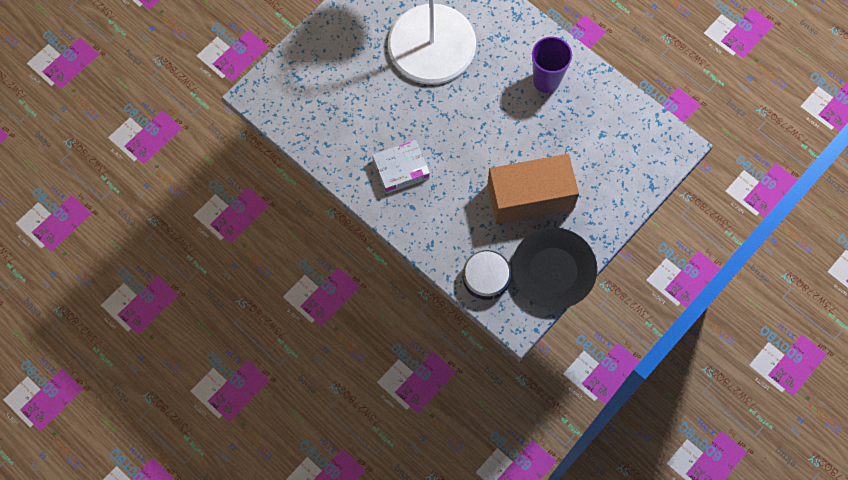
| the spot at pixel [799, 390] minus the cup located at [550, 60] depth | 0.56 meters |
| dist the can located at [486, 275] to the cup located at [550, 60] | 0.44 meters |
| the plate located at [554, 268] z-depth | 2.06 meters |
